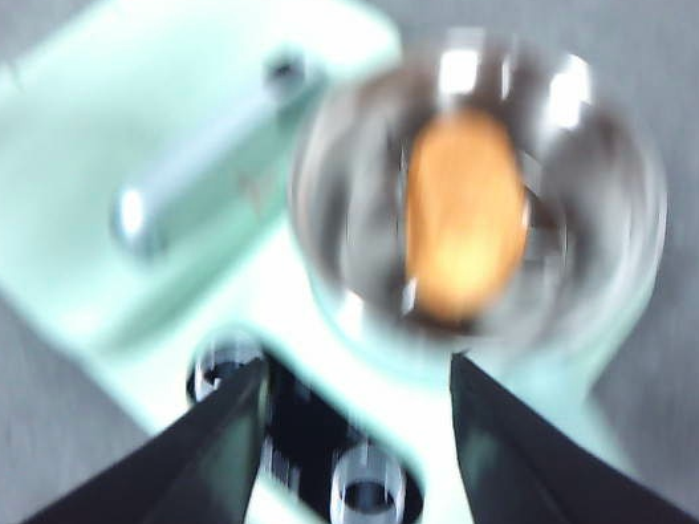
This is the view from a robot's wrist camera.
Is the potato near (462, 212) more than 1 inch in width? Yes or no? -> yes
What distance separates the potato near (462, 212) from the camera, in inches? -> about 9.9 inches
